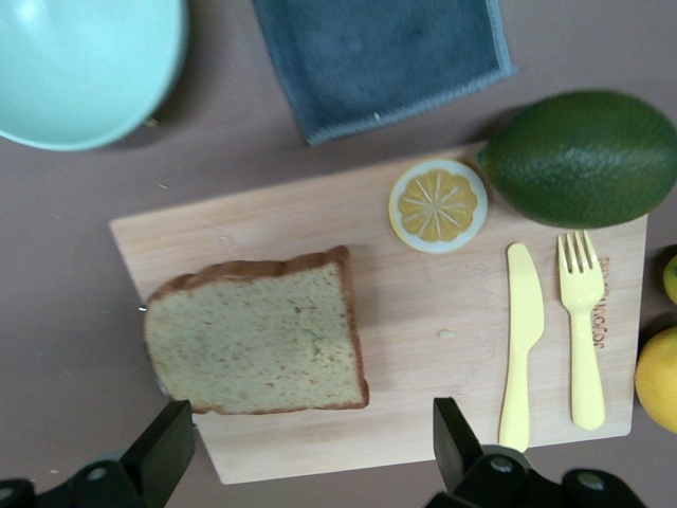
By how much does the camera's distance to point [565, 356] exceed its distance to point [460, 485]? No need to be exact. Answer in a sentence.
How much farther point [565, 356] is than point [460, 485] from the camera: 7 in.
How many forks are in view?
One fork.
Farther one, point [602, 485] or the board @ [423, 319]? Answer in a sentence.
Out of point [602, 485] and the board @ [423, 319], the one further from the camera is the board @ [423, 319].
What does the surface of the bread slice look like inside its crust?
It is pale with small brown specks scattered across it.
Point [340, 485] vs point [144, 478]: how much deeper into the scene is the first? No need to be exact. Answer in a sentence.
Behind point [144, 478], at a greater camera distance, sits point [340, 485], by 9 in.
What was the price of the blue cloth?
Can't tell from the photo.
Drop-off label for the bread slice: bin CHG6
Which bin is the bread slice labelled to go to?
Bin CHG6.
